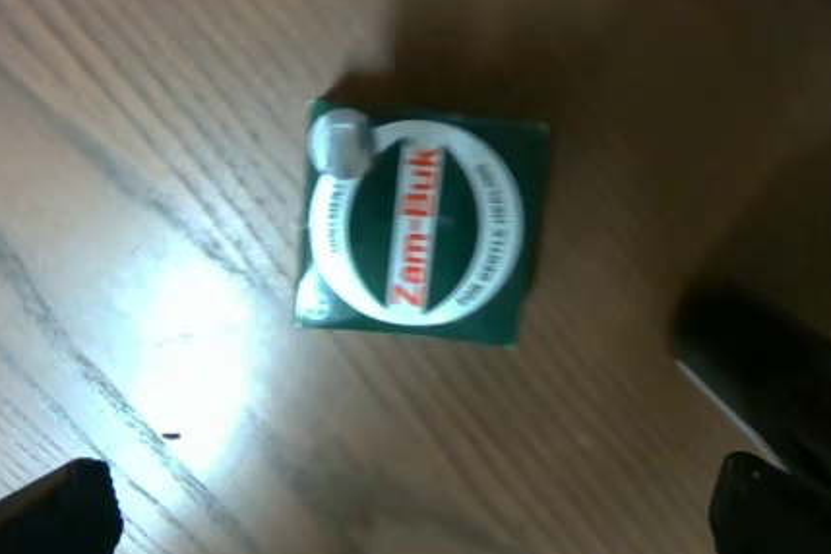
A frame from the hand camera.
What do the fingertips have to move, sideways, up/down and forward/back, to reach the green ointment box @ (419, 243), in cm? Roughly is fine.
right: 1 cm, up: 0 cm, forward: 8 cm

